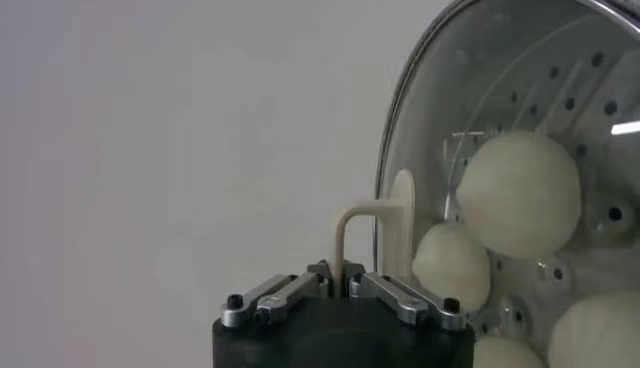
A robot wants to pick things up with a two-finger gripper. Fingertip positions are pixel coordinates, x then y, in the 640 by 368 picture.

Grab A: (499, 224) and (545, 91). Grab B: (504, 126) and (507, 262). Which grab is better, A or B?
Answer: B

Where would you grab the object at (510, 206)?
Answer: [[514, 264], [518, 123]]

